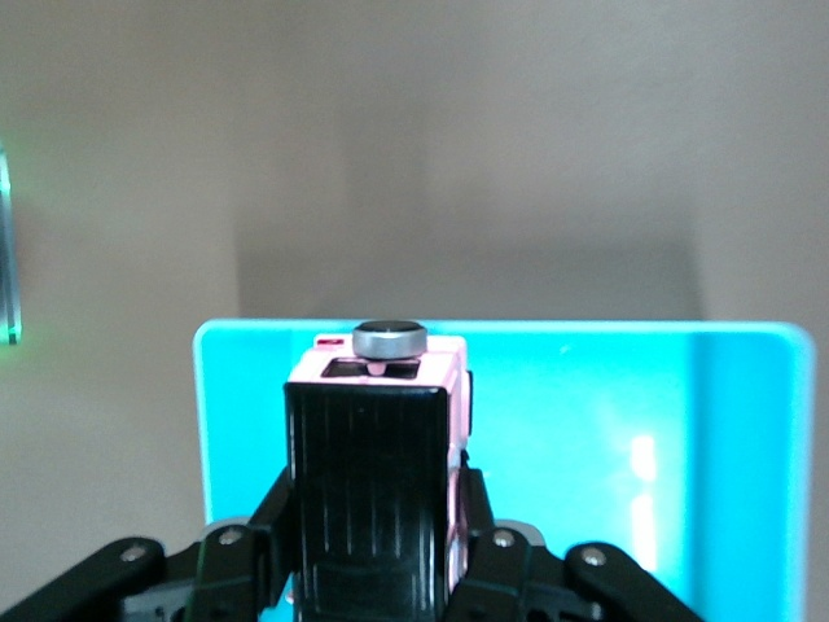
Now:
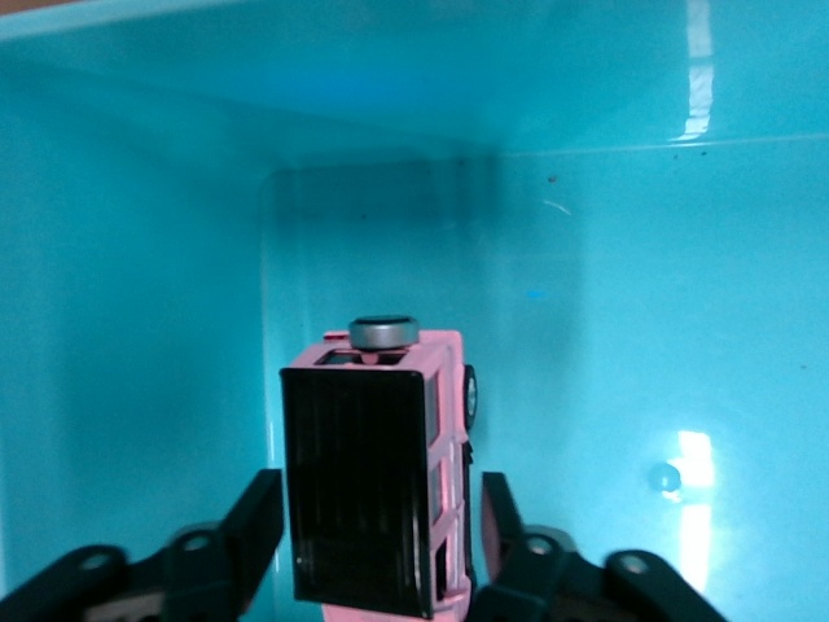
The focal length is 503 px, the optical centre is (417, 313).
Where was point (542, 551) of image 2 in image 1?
on the gripper
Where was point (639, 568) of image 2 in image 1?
on the gripper
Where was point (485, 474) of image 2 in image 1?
on the gripper
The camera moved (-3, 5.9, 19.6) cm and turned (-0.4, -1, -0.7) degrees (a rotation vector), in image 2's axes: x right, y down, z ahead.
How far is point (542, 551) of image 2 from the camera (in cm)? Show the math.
Match in image 1: it moves with the camera, so can't triangulate
Estimated depth ≈ 11.1 cm
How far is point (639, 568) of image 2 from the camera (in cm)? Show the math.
Match in image 1: it moves with the camera, so can't triangulate
Estimated depth ≈ 10.2 cm
